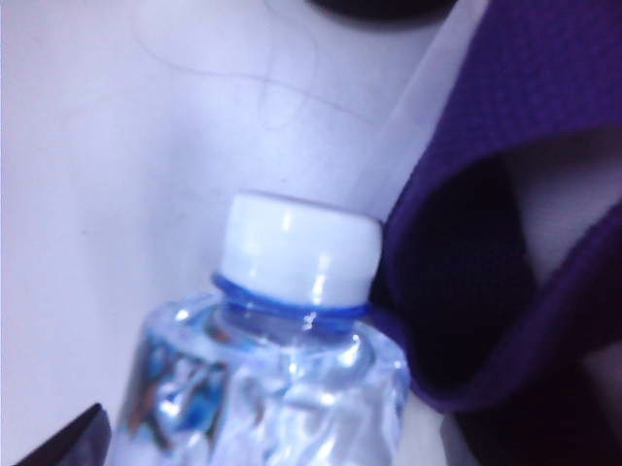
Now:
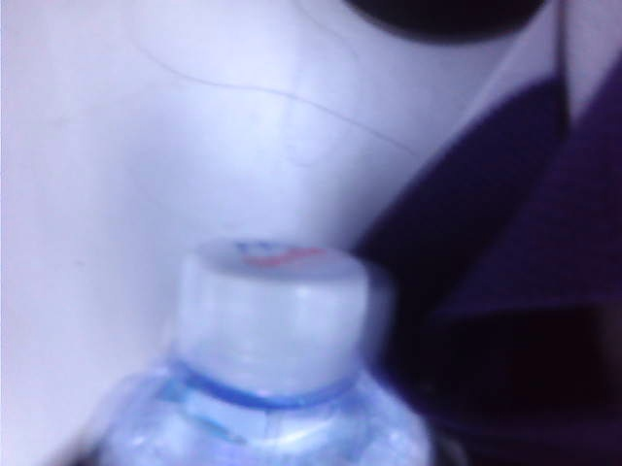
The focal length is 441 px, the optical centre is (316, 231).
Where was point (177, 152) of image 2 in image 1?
[171, 131]
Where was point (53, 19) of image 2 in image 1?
[69, 28]
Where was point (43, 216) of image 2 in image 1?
[56, 194]
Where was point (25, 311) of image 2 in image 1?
[38, 280]
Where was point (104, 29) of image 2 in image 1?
[111, 34]
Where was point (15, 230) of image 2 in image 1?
[31, 208]
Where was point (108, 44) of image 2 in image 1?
[114, 45]
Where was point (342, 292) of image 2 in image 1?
moved
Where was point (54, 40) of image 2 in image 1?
[70, 45]
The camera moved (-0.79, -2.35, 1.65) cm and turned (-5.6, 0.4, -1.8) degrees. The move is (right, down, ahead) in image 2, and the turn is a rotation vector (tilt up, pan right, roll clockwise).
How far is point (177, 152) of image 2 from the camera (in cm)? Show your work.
In image 1: (171, 131)
Lens distortion: small
Corrected for the turn = (171, 131) rotated by (5.6, -0.4, 1.8) degrees = (167, 79)
Parallax in y = 79 - 152 = -73 px
Pixels from centre = 79 - 231 = -152 px
Depth = (focal length * move down - pixels from centre * move ahead) / parallax = (441 * (-2.35) - (-152) * 1.65) / (-73) = (-1036.35 - (-250.8)) / (-73) = -785.55 / (-73) = 10.8 cm
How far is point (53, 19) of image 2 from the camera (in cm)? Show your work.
In image 1: (69, 28)
Lens distortion: small
Corrected for the turn = (69, 28) rotated by (5.6, -0.4, 1.8) degrees = (59, -36)
Parallax in y = -36 - 19 = -55 px
Pixels from centre = -36 - 231 = -267 px
Depth = (focal length * move down - pixels from centre * move ahead) / parallax = (441 * (-2.35) - (-267) * 1.65) / (-55) = (-1036.35 - (-440.55)) / (-55) = -595.8 / (-55) = 10.8 cm
